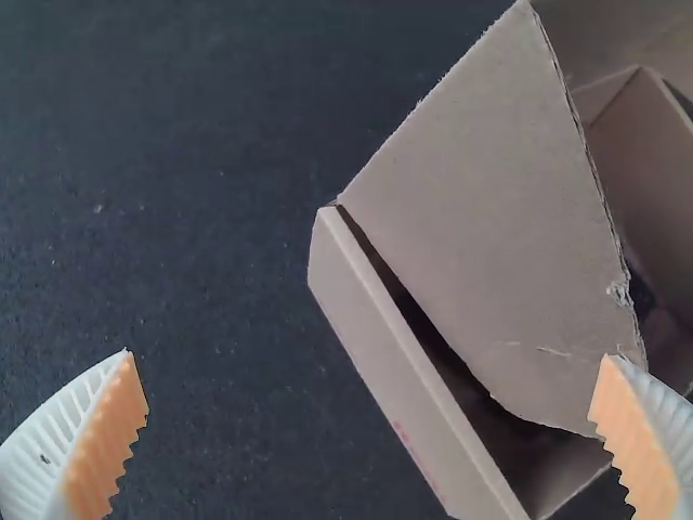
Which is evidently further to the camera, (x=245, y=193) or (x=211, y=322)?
(x=245, y=193)

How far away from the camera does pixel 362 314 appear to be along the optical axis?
212 mm

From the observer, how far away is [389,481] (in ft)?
0.836

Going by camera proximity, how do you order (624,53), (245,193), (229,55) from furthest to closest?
(229,55) > (245,193) > (624,53)

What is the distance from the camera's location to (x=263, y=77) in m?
0.312

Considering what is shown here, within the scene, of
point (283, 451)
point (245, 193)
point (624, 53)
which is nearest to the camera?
point (624, 53)

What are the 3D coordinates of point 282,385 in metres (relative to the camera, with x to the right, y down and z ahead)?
(-0.041, 0.051, 0.261)

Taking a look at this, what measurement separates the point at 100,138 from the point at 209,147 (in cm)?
6.4

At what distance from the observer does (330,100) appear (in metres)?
0.313

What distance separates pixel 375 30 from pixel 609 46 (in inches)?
6.49

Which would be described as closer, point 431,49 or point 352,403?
point 352,403

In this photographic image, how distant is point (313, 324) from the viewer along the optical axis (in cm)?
27.3

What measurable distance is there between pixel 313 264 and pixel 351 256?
55mm

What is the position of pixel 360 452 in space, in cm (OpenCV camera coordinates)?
(-0.6, 8.1, 25.7)

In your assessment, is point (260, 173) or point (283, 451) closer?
point (283, 451)

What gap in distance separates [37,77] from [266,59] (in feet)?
0.485

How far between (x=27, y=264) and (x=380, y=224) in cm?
19.1

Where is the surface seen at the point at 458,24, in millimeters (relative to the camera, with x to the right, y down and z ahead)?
(54, -157, 348)

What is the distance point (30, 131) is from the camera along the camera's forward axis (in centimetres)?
27.9

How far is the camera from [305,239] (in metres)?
0.285

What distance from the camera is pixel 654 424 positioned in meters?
0.097

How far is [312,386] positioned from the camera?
26.3cm

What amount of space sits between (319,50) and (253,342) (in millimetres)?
172
